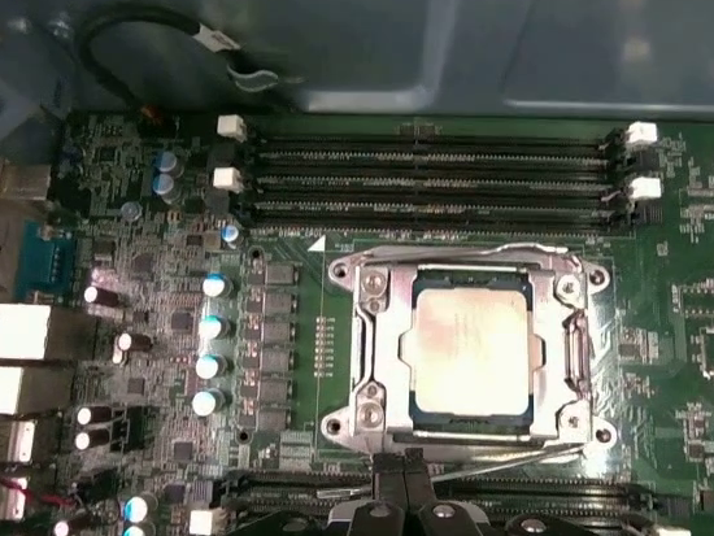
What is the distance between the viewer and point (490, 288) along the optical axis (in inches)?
7.24

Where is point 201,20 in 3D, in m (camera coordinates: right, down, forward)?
(-0.047, -0.075, 0.157)

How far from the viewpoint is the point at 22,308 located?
0.164 metres

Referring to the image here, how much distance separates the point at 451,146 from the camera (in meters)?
0.194

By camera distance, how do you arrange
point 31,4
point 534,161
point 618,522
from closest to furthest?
point 31,4 → point 618,522 → point 534,161

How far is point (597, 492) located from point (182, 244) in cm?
17.2

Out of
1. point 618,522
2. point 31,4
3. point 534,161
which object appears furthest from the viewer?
point 534,161

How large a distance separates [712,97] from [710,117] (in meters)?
0.014

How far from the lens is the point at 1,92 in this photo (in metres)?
0.144

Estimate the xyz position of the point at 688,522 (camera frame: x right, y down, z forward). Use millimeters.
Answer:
(113, 87, 170)

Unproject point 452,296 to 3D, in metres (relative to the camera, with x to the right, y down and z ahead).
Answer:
(0.033, 0.010, 0.179)

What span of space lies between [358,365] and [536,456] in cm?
6.9

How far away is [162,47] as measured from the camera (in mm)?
167

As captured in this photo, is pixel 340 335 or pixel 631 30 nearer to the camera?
pixel 631 30

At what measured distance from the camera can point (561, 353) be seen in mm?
176

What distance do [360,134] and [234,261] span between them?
0.068m

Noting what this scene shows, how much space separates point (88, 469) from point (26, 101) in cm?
12.3

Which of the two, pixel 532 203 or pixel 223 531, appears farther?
pixel 532 203

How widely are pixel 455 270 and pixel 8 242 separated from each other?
0.156 m

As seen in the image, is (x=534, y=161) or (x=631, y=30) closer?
(x=631, y=30)

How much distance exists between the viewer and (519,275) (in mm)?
185

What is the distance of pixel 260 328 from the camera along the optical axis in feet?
0.614

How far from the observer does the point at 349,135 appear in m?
0.198
